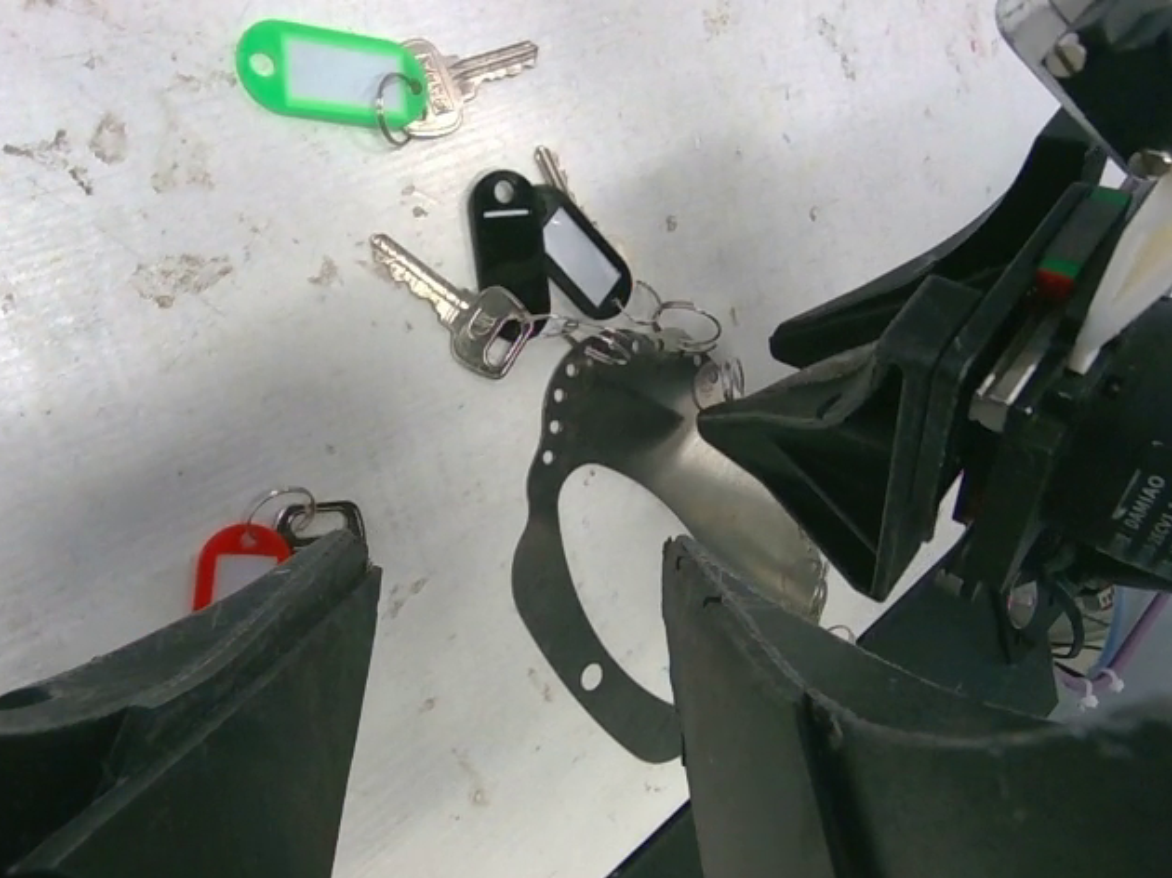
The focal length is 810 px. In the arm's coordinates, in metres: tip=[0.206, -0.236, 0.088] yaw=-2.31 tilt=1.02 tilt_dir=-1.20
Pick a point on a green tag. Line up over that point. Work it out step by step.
Green tag: pixel (311, 69)
Going straight down, the gripper lands at: (349, 513)
Offset right in the picture ≈ -0.013 m
Offset up in the picture ≈ 0.112 m
Picture right, in the arm's axes = (cos(yaw), sin(yaw)) = (cos(-2.31), sin(-2.31)) = (-0.674, -0.739)
Picture up, in the arm's axes = (-sin(yaw), cos(yaw)) = (0.739, -0.674)
Move = offset right · picture right + offset up · picture up = -0.013 · (-0.674, -0.739) + 0.112 · (0.739, -0.674) = (0.092, -0.066) m
Target = tip + move = (0.206, -0.236) + (0.092, -0.066) = (0.298, -0.302) m
Distance to move = √(0.092² + (-0.066)²) = 0.113 m
Lined up before moving (within 0.02 m)? 0.113 ≥ 0.02, so no
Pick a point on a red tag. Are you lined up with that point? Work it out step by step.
Red tag: pixel (246, 538)
Going straight down, the gripper lands at: (349, 513)
Offset right in the picture ≈ -0.028 m
Offset up in the picture ≈ -0.005 m
Picture right, in the arm's axes = (cos(yaw), sin(yaw)) = (cos(-2.31), sin(-2.31)) = (-0.674, -0.739)
Picture up, in the arm's axes = (-sin(yaw), cos(yaw)) = (0.739, -0.674)
Move = offset right · picture right + offset up · picture up = -0.028 · (-0.674, -0.739) + (-0.005) · (0.739, -0.674) = (0.015, 0.024) m
Target = tip + move = (0.206, -0.236) + (0.015, 0.024) = (0.221, -0.212) m
Distance to move = √(0.015² + 0.024²) = 0.028 m
Lined up (within 0.02 m)? 0.028 ≥ 0.02, so no
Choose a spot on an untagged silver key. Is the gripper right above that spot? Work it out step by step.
Untagged silver key: pixel (477, 315)
Going straight down, the gripper lands at: (349, 513)
Offset right in the picture ≈ 0.037 m
Offset up in the picture ≈ 0.055 m
Picture right, in the arm's axes = (cos(yaw), sin(yaw)) = (cos(-2.31), sin(-2.31)) = (-0.674, -0.739)
Picture up, in the arm's axes = (-sin(yaw), cos(yaw)) = (0.739, -0.674)
Move = offset right · picture right + offset up · picture up = 0.037 · (-0.674, -0.739) + 0.055 · (0.739, -0.674) = (0.016, -0.064) m
Target = tip + move = (0.206, -0.236) + (0.016, -0.064) = (0.222, -0.300) m
Distance to move = √(0.016² + (-0.064)²) = 0.066 m
Lined up (within 0.02 m)? 0.066 ≥ 0.02, so no
